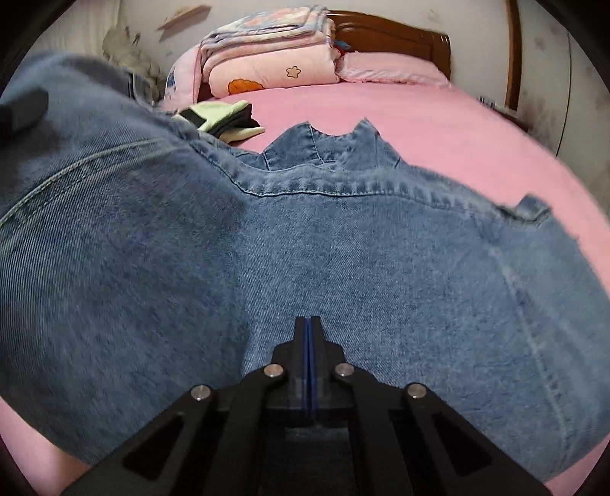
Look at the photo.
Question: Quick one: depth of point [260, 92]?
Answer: 0.83 metres

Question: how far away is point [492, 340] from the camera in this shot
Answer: 0.10 metres

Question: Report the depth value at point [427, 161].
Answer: 0.26 metres

